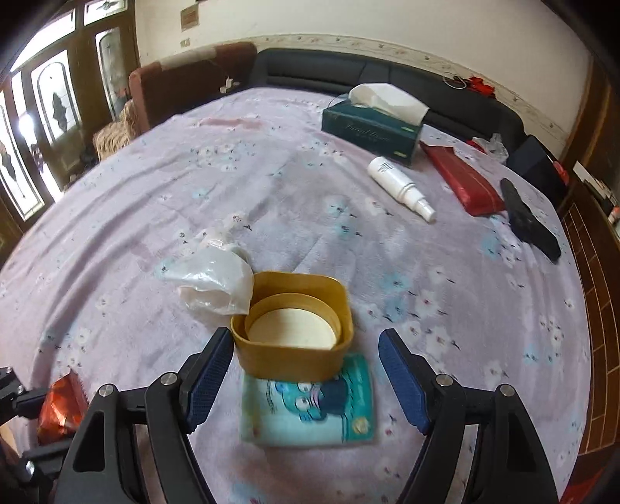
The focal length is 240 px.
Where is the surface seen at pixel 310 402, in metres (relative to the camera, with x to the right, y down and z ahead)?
(0.002, 0.072, 0.113)

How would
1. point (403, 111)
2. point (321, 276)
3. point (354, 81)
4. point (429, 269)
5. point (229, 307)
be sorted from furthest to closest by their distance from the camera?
point (354, 81), point (403, 111), point (429, 269), point (321, 276), point (229, 307)

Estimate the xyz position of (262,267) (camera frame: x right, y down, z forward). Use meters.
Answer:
(-0.034, -0.001, 0.187)

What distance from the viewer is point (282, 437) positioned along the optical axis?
4.06 inches

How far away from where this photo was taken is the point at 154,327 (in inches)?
5.96

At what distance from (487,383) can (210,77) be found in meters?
1.875

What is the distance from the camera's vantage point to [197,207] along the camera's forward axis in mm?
227

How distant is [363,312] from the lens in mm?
168

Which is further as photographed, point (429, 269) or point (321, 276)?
point (429, 269)

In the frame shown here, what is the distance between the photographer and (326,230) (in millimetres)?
213

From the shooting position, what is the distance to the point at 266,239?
204 millimetres

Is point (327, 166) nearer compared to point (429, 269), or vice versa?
point (429, 269)

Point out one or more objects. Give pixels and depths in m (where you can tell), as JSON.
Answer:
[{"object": "black remote", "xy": [527, 221]}, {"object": "yellow plastic box", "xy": [294, 330], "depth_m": 0.130}, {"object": "teal tissue pack", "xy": [310, 410], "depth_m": 0.111}, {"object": "green tissue box", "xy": [372, 124], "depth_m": 0.276}, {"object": "white spray bottle", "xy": [399, 186], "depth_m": 0.232}, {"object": "red pouch", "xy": [465, 182], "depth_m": 0.265}]

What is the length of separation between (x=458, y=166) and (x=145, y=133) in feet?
1.992

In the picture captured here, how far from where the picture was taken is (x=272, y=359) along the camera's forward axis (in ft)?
0.355

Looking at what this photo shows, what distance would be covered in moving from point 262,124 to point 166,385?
0.409 meters

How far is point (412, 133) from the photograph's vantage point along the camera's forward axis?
26.0 cm

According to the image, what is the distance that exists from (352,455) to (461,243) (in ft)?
0.727
